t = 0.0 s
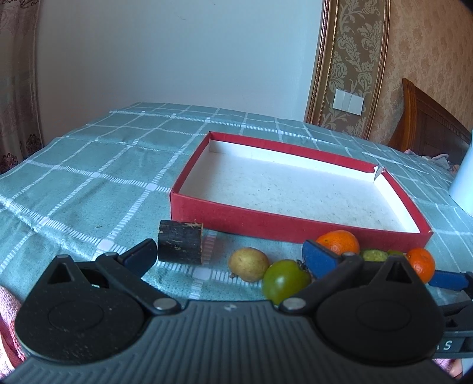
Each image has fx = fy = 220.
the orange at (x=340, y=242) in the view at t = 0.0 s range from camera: 155mm
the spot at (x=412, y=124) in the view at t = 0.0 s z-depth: 857mm
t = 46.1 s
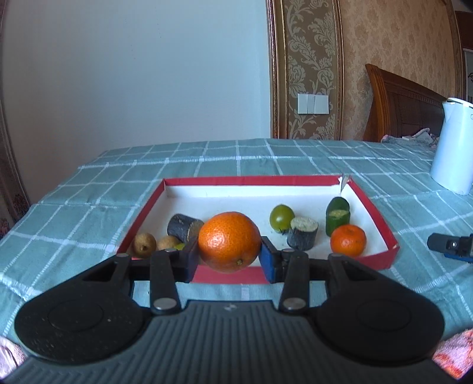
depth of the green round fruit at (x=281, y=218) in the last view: 267mm
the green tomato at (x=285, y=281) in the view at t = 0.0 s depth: 139mm
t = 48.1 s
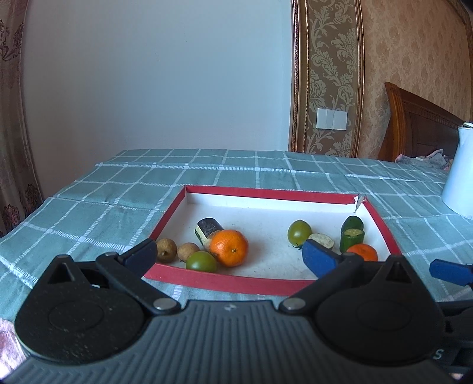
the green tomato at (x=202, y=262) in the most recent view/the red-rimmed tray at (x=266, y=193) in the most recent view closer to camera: the green tomato
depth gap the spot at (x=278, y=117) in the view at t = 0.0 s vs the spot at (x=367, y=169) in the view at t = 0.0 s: 542mm
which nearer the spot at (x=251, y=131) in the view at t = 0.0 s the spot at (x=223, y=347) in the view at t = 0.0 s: the spot at (x=223, y=347) in the view at t = 0.0 s
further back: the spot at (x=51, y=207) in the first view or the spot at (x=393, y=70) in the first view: the spot at (x=393, y=70) in the first view
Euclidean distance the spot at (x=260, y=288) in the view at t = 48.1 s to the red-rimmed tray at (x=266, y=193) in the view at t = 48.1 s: 189mm
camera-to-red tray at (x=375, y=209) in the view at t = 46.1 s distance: 257mm
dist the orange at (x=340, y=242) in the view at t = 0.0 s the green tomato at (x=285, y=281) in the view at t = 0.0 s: 56mm
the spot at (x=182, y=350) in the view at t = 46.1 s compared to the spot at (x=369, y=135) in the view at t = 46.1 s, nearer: the spot at (x=182, y=350) in the view at t = 46.1 s
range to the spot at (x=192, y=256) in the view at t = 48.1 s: 223mm
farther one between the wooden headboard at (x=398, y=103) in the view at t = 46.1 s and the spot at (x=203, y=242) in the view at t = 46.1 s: the wooden headboard at (x=398, y=103) in the view at t = 46.1 s
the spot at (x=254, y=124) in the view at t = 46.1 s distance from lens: 899mm
